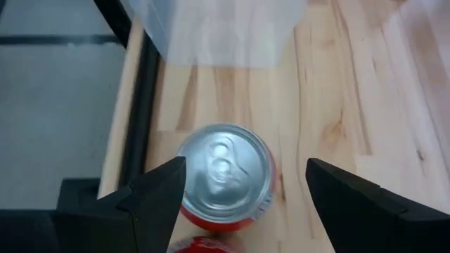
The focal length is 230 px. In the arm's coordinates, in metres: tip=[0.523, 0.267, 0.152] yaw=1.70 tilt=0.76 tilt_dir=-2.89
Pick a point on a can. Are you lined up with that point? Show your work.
Can: pixel (230, 164)
Going straight down, the gripper lands at: (248, 174)
Offset right in the picture ≈ -0.010 m
Offset up in the picture ≈ 0.005 m
Picture right, in the arm's axes = (cos(yaw), sin(yaw)) = (cos(1.70), sin(1.70)) = (-0.129, 0.992)
Picture up, in the arm's axes = (-sin(yaw), cos(yaw)) = (-0.992, -0.129)
Move = offset right × picture right + offset up × picture up = -0.010 × (-0.129, 0.992) + 0.005 × (-0.992, -0.129) = (-0.004, -0.011) m
Target = tip + move = (0.523, 0.267) + (-0.004, -0.011) = (0.519, 0.256) m
Length of the move = √((-0.004)² + (-0.011)²) = 0.012 m
Lined up (within 0.02 m)? 0.012 < 0.02, so yes
